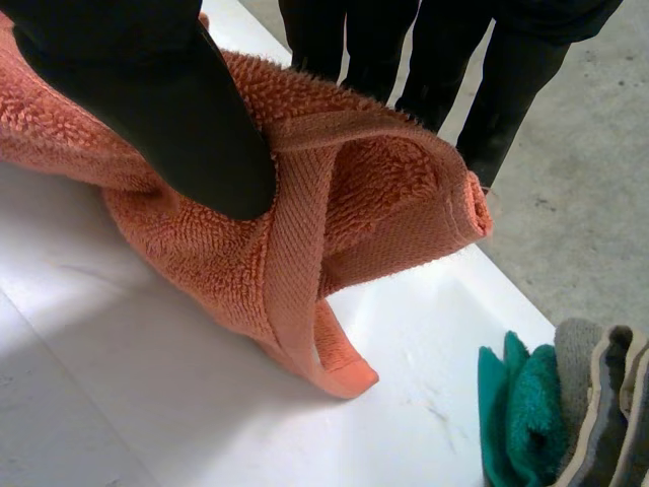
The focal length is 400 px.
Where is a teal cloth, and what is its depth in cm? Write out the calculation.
Pixel: (519, 393)
Edges: (480, 411), (560, 407)
Apparent span = √((560 - 480)² + (411 - 407)²) = 80 px
Real span ≈ 5.7 cm
Distance from the camera = focal length · real span / apparent span = 400 · 5.7 / 80 = 28.5 cm
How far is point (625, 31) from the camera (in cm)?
45.9
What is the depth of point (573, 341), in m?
0.313
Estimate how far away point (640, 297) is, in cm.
52.9
